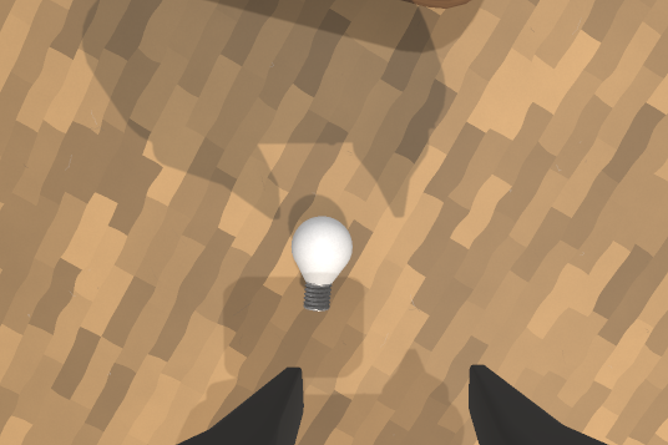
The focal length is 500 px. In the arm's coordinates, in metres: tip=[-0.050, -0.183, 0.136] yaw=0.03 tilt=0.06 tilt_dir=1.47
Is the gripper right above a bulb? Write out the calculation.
Bulb: at (320, 257)
Spot straight below the gripper: (383, 305)
Gap right in the image ~ -0.025 m
Gap up in the image ~ 0.028 m
Image right, in the arm's axes = (cos(yaw), sin(yaw)) = (cos(0.03), sin(0.03)) = (1.000, 0.030)
Image up, in the arm's axes = (-sin(yaw), cos(yaw)) = (-0.030, 1.000)
Move = gap right * image right + gap up * image up = -0.025 * (1.000, 0.030) + 0.028 * (-0.030, 1.000) = (-0.026, 0.027) m
Target = tip + move = (-0.050, -0.183) + (-0.026, 0.027) = (-0.076, -0.156) m
Length of the move = sqrt((-0.026)**2 + 0.027**2) = 0.037 m
Lined up (within 0.02 m)? 0.037 >= 0.02, so no
